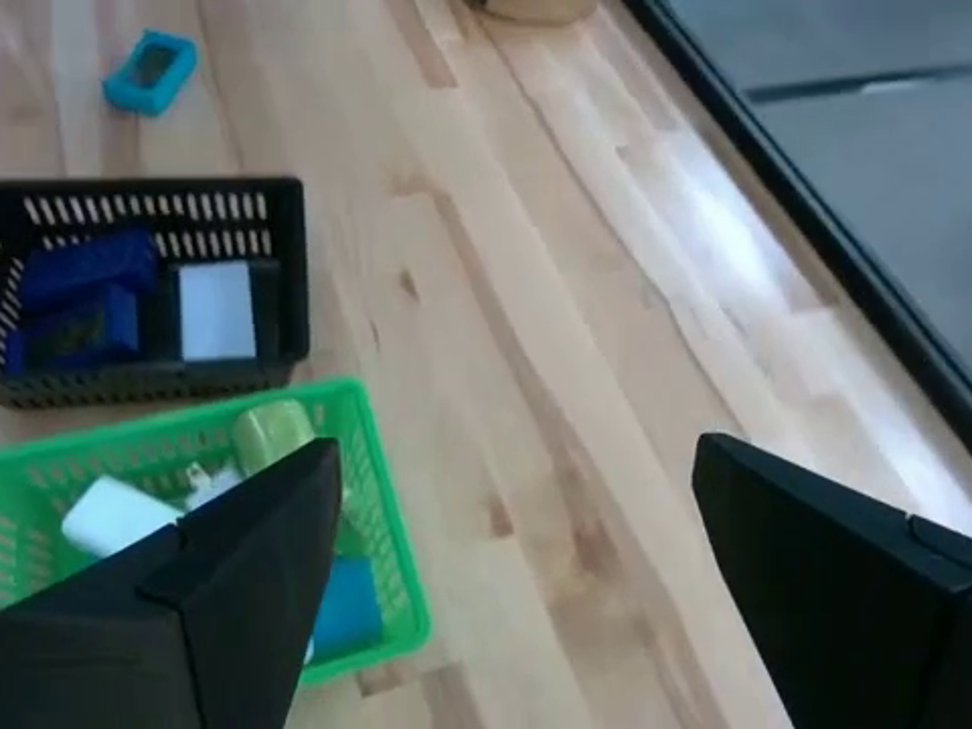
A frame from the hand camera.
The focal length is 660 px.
**Question:** If x were measured leftward from the right edge, which of the black basket at 112,284 and the image centre would have the higher x, the object or the centre?
**Answer:** the object

**Question:** To get the green basket at 15,515 out of the picture by the shortest sideways route, do I slide it right or left?
**Answer:** left

**Question:** To group a napkin with the black basket at 112,284, which side of the photo, left or right, should it be placed on?
**Answer:** left

